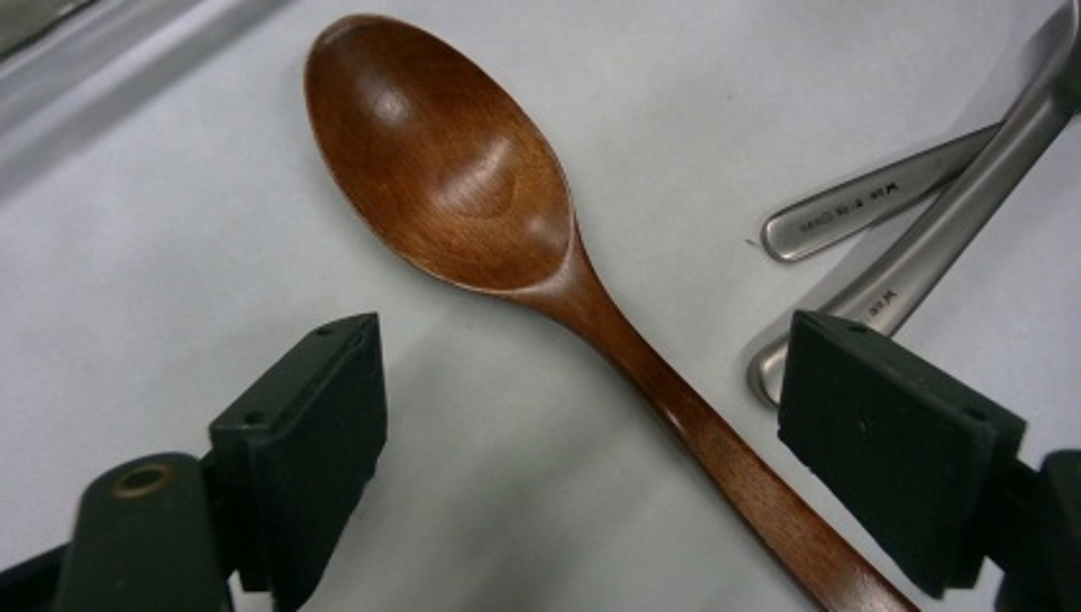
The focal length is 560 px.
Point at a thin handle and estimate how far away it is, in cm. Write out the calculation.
Position in the image: (812, 223)
Endpoints: (875, 172), (895, 214)
Apparent span = sqrt((895 - 875)^2 + (214 - 172)^2) = 47 px
Physical span: about 1.2 cm
Depth = focal length * physical span / apparent span = 560 * 1.2 / 47 = 14.3 cm
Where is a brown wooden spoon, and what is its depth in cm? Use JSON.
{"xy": [437, 151], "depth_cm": 11.8}
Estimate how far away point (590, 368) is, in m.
0.124
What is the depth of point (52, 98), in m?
0.116
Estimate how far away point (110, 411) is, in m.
0.108
